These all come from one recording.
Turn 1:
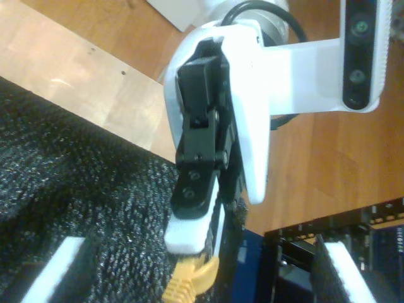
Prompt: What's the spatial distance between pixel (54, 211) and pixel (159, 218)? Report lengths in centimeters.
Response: 13.8

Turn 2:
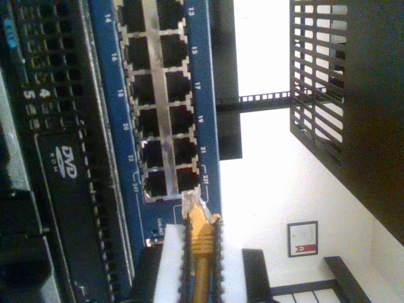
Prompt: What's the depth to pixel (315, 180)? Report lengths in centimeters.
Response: 304.7

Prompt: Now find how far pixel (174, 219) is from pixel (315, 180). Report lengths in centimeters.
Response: 301.0

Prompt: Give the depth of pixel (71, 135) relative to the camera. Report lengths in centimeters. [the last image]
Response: 14.6

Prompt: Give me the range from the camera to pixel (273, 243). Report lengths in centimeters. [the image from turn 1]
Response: 67.4

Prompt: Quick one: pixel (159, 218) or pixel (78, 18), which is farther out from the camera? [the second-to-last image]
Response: pixel (78, 18)

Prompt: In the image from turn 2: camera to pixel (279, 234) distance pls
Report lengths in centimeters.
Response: 320.3

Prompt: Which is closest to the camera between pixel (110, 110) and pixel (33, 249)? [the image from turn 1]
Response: pixel (33, 249)

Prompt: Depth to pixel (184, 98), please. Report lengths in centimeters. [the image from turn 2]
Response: 15.6

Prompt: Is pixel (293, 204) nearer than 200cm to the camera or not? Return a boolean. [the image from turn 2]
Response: false

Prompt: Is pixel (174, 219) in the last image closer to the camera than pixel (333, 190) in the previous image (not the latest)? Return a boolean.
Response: true

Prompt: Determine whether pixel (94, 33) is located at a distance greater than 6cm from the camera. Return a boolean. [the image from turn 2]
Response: true

